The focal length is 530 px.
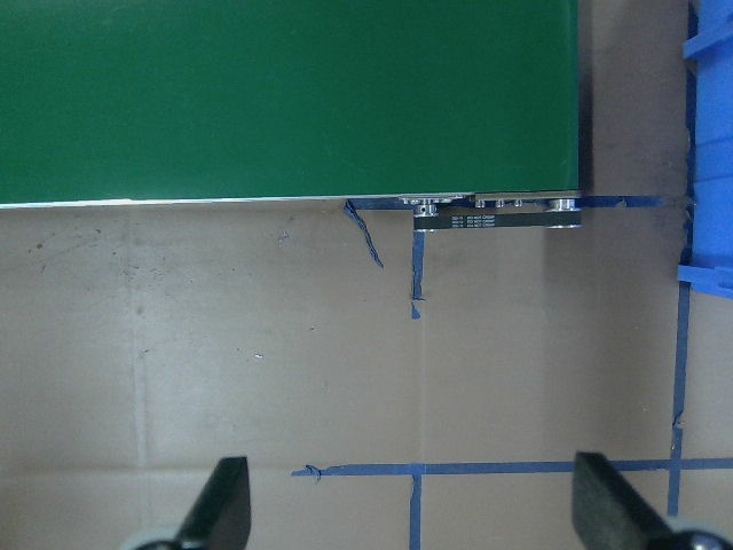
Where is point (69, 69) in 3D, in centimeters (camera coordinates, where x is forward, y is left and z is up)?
(38.0, 21.5, 14.9)

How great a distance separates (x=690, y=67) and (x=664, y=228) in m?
0.138

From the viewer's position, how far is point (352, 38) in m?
0.382

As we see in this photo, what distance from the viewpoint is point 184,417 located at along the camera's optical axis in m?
0.475

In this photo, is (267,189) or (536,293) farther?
(536,293)

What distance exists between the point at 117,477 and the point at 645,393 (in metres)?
0.483

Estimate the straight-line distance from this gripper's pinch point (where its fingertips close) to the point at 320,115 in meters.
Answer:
0.289

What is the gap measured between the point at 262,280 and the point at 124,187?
0.134 meters

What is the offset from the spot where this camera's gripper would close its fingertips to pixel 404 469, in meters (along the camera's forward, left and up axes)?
(0.322, -0.021, -0.117)

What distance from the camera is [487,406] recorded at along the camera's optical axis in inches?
18.84

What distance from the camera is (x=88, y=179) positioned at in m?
0.386

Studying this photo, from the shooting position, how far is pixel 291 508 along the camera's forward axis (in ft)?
1.591

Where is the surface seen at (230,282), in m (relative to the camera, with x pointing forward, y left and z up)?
(0.464, 0.120, -0.005)

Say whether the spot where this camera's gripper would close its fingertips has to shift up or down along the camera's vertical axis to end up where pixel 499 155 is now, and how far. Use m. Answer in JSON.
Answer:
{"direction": "up", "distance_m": 0.147}

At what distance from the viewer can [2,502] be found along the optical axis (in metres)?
0.480

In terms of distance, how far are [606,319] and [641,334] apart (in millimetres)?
35

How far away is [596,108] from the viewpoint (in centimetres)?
45.4

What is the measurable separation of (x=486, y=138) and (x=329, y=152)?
0.378 ft

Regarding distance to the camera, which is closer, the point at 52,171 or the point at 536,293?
the point at 52,171

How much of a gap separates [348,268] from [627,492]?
1.170ft

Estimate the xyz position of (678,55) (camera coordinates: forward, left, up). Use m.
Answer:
(0.450, -0.265, 0.189)

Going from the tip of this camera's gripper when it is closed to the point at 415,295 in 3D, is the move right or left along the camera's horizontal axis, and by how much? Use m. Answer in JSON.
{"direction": "right", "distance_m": 0.029}

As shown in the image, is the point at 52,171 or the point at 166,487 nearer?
the point at 52,171

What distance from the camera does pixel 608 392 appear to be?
1.572ft

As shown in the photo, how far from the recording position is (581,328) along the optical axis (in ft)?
1.552
